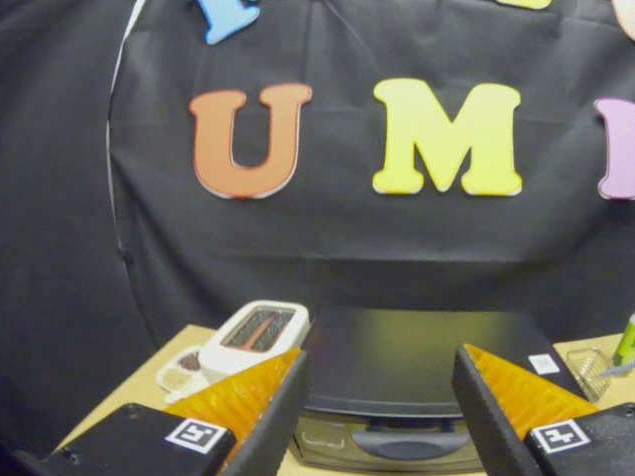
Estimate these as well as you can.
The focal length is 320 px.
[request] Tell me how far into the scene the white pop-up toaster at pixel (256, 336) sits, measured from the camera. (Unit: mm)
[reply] 421 millimetres from the camera.
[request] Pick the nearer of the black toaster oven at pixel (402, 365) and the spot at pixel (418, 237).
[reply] That would be the black toaster oven at pixel (402, 365).
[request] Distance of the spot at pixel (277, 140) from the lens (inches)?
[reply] It's roughly 29 inches from the lens.
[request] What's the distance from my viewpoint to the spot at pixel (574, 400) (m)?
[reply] It's 0.07 metres away.
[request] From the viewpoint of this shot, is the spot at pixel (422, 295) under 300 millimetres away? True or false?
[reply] False.
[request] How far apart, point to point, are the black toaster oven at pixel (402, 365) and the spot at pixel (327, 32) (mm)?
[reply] 842 millimetres or so.
